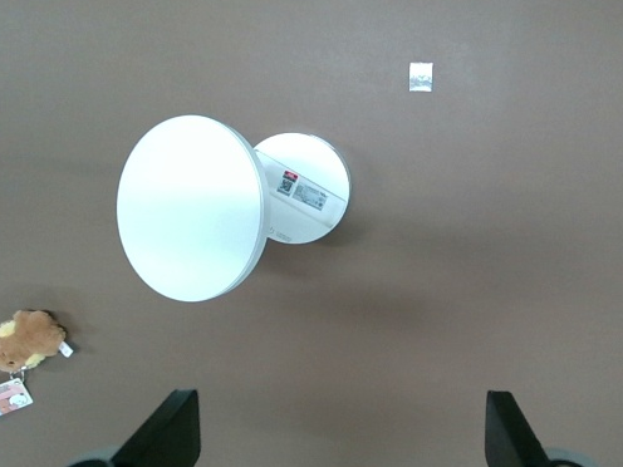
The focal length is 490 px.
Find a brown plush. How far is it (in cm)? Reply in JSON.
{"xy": [20, 343], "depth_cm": 54.5}
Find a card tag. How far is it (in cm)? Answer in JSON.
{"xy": [3, 399], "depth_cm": 58.8}
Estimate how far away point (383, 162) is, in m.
0.538
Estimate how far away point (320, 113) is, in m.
0.529
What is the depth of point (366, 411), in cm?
58.9
